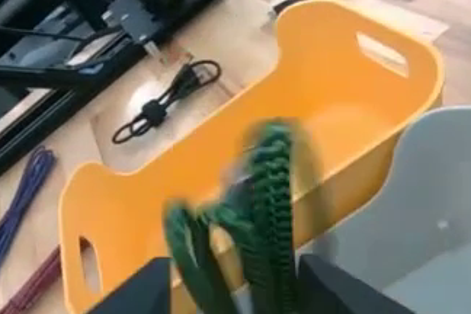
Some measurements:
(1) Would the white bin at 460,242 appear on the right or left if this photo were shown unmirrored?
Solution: right
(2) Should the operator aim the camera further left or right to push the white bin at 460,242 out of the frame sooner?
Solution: left
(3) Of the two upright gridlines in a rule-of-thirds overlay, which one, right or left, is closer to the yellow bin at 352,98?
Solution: right
